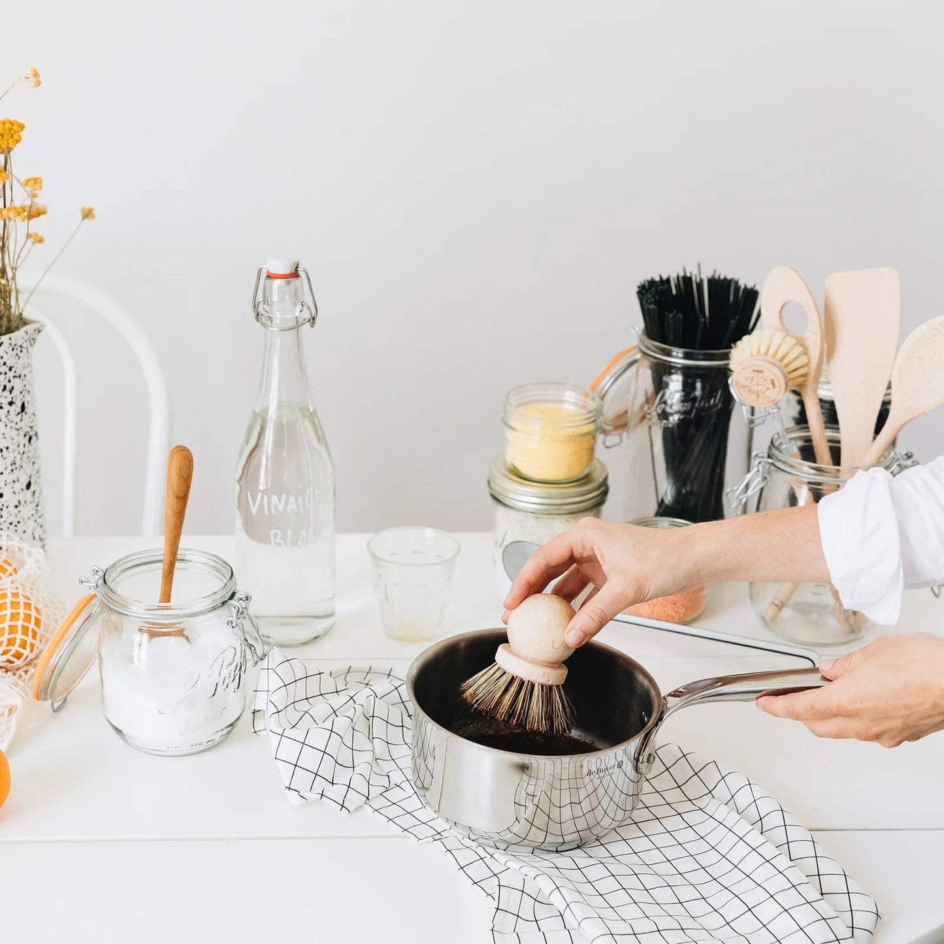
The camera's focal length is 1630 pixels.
- the glass bottle located at (284, 475) camera range: 1.38 meters
- the glass bottle located at (284, 475) length: 0.33 meters
- the stainless steel saucepan located at (551, 770) camera distance: 1.10 meters
- estimated width of the glass bottle located at (284, 475): 0.08 meters
- breadth of the stainless steel saucepan located at (551, 770): 0.16 meters
